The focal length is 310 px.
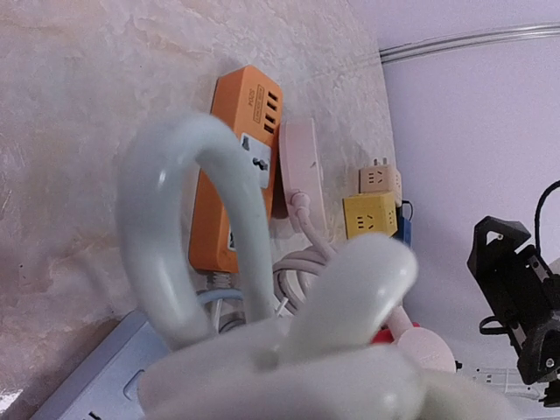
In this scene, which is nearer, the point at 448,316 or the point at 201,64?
the point at 201,64

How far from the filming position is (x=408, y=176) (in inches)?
29.28

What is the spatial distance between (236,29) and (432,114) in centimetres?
62.7

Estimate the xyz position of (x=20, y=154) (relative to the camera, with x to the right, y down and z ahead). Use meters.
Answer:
(-0.133, -0.029, 0.117)

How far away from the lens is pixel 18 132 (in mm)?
115

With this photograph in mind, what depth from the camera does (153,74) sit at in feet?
0.614

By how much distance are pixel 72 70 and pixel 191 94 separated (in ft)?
0.309

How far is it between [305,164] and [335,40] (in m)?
0.343

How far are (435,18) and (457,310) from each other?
0.713m

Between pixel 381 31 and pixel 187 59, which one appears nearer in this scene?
pixel 187 59

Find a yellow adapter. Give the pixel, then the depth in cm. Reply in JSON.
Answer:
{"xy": [369, 214], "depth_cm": 39.7}

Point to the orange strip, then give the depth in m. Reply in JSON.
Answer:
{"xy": [208, 219], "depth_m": 0.204}

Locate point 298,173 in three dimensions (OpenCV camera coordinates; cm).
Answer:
(1.4, -2.8, 23.5)

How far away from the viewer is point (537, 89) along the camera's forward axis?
1.758ft

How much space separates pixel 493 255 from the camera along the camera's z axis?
215 millimetres

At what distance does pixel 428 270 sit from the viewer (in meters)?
0.704

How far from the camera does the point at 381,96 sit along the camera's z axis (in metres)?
0.645

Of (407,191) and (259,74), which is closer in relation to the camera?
(259,74)

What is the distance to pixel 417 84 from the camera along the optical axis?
727mm
